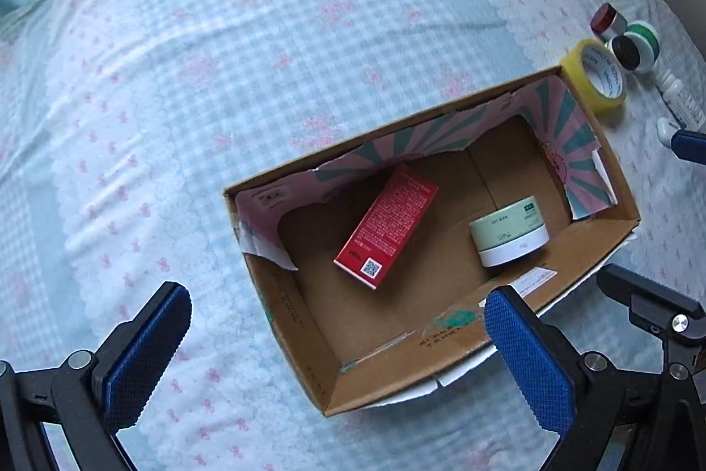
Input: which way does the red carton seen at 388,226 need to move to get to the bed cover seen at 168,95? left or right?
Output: Left
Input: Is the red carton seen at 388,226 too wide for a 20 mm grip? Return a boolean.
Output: True
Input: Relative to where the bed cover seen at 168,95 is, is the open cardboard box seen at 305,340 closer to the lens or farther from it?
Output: Closer
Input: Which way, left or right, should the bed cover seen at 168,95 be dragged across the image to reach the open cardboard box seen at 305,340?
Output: Right
